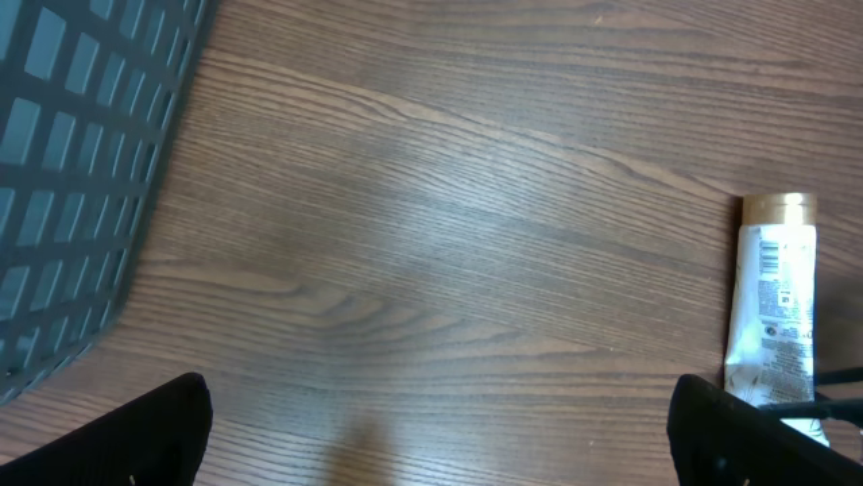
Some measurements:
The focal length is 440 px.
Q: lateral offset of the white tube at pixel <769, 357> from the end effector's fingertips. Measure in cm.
right by 26.9 cm
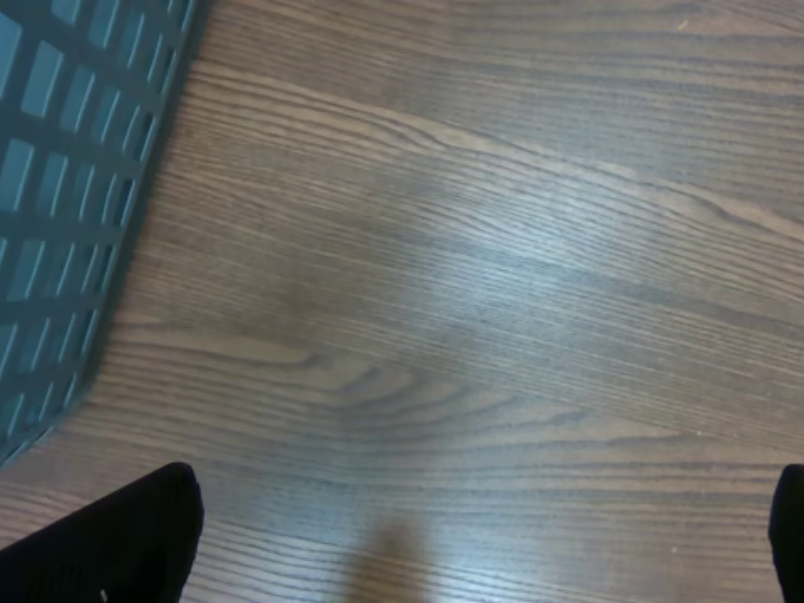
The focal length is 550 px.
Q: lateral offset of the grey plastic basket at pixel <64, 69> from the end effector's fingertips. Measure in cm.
left by 15.4 cm
